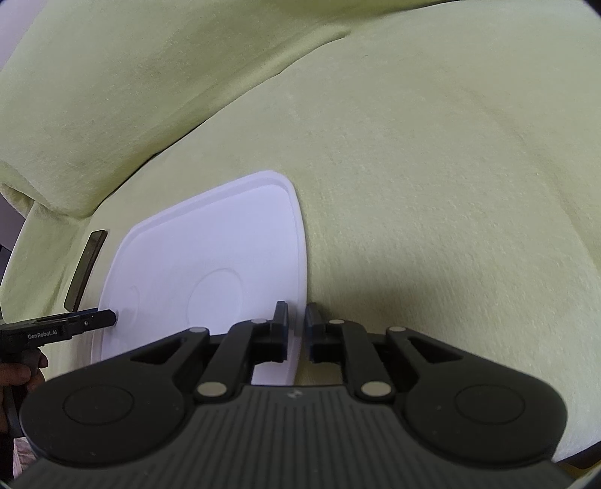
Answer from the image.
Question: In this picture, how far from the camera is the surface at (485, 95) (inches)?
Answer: approx. 7.0 in

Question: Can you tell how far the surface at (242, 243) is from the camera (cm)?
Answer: approx. 18.9 cm

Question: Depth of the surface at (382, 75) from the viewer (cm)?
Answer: approx. 25.6 cm

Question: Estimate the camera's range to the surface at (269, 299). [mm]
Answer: approx. 155 mm

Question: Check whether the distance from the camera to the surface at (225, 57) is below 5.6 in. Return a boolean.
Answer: false

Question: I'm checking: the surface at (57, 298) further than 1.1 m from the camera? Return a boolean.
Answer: false

